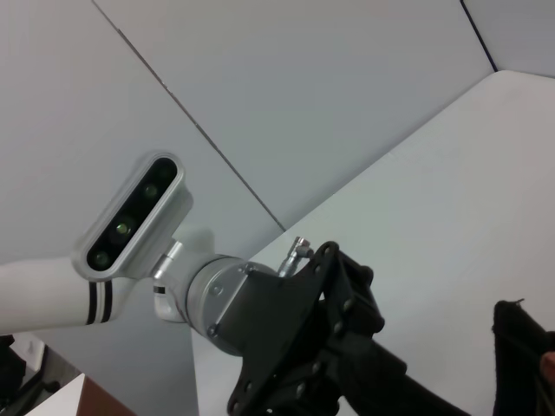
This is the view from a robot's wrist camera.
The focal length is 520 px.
The camera's distance to pixel (x=7, y=51) comes out to 66.1 centimetres.
The camera's distance to pixel (x=64, y=54) comes out to 67.5 centimetres.
The camera's distance to pixel (x=235, y=204) comes out to 80.6 centimetres.
The camera's distance to pixel (x=466, y=95) comes out to 78.3 centimetres.
The camera's distance to pixel (x=430, y=313) comes out to 50.5 centimetres.
The camera's distance to pixel (x=218, y=203) comes out to 79.9 centimetres.
Pixel (x=15, y=111) appears at a camera distance of 69.0 centimetres.
